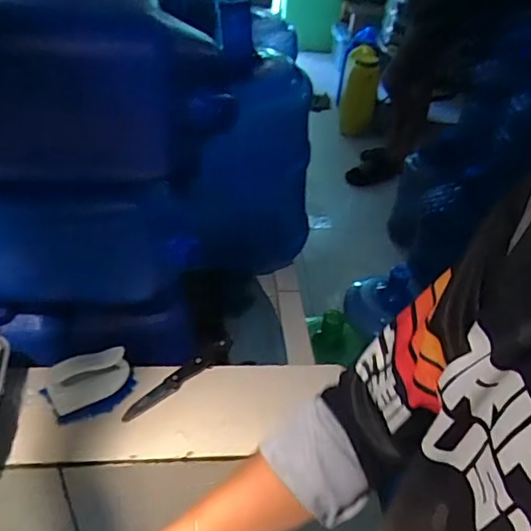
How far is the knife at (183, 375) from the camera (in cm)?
71.0
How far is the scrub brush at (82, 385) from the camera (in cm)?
65.5
